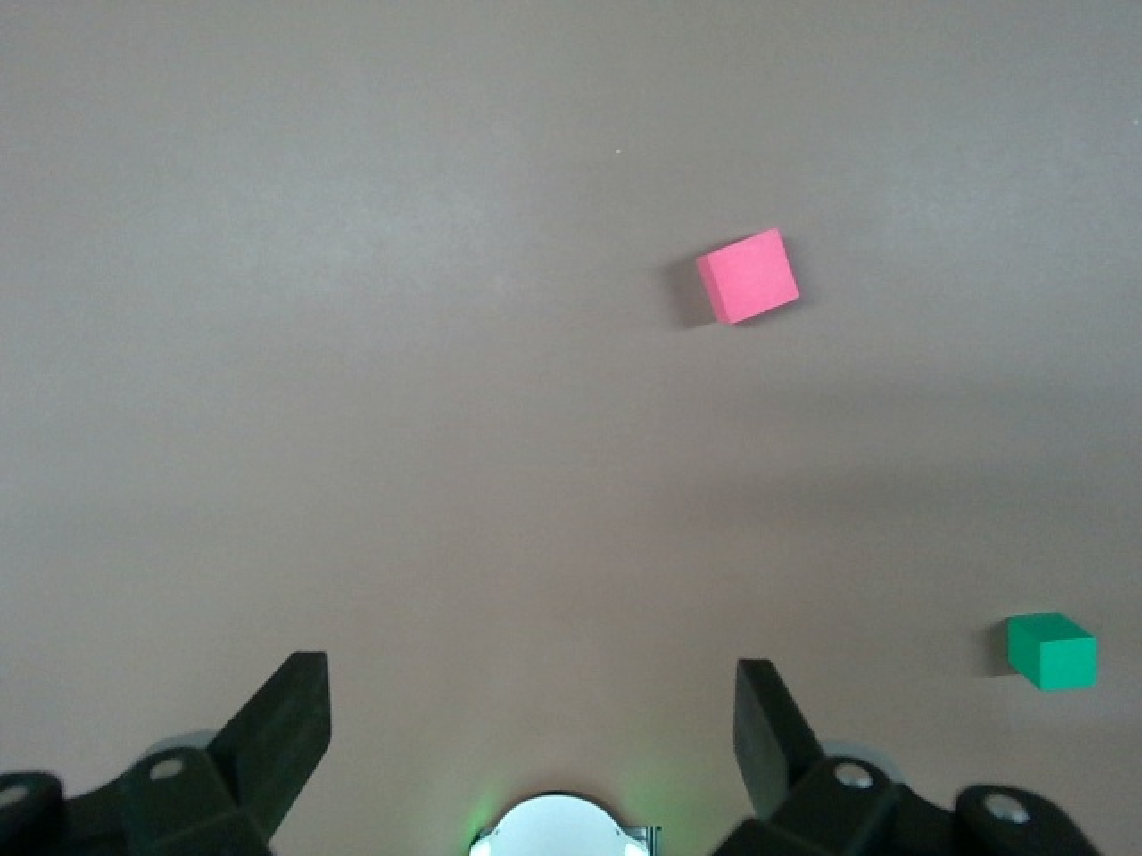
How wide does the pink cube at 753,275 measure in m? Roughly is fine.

Around 0.07 metres.

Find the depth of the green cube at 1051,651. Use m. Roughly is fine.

Around 0.62 metres.

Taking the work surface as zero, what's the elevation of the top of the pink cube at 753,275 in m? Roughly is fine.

Around 0.06 metres.

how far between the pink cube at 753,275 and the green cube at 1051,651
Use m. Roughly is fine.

Around 0.44 metres.

